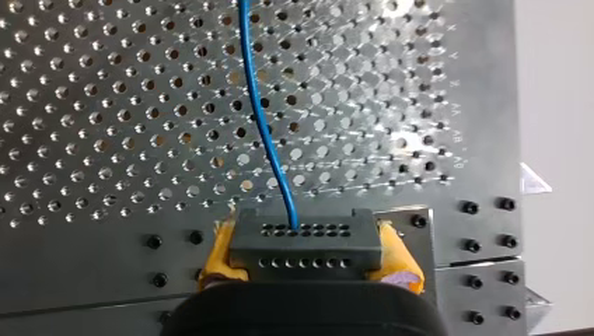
The distance from the camera to point (397, 161) is 0.32 meters.
By my estimate, point (439, 55) is 0.31 meters from the camera.
Looking through the camera, point (27, 114) is about 0.30 meters away.
Of the pair point (268, 16) and point (548, 118), the one farther out is point (548, 118).
Point (470, 209) appears at a camera distance of 0.33 meters.
Point (215, 147) sits 0.31 meters from the camera.
